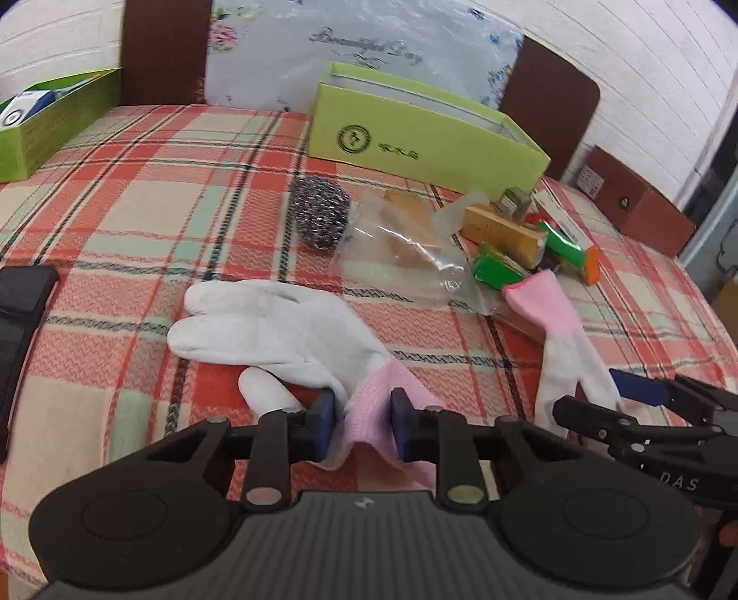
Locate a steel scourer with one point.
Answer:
(321, 219)

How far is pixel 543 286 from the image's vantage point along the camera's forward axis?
224 millimetres

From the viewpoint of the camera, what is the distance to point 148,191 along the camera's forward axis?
0.819 feet

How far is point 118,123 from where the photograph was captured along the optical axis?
33.3 cm

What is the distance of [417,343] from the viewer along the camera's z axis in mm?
214

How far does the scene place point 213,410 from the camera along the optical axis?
0.152m

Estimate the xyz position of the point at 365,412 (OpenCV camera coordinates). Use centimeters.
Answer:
(0.0, 3.9, 12.8)

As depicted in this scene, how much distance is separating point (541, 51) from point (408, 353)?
57.4 centimetres

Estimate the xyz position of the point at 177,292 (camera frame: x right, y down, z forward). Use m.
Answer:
(-0.116, -0.012, 0.192)

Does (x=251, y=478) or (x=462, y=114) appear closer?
(x=251, y=478)

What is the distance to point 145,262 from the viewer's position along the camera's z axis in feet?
0.658

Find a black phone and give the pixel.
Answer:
(19, 323)

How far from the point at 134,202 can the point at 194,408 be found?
0.202 meters

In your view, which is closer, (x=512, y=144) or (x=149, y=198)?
(x=149, y=198)

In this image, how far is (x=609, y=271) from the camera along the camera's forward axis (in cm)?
39.0

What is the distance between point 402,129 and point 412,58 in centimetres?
21.9

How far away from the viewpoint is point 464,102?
16.56 inches

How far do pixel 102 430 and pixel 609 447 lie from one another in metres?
0.253
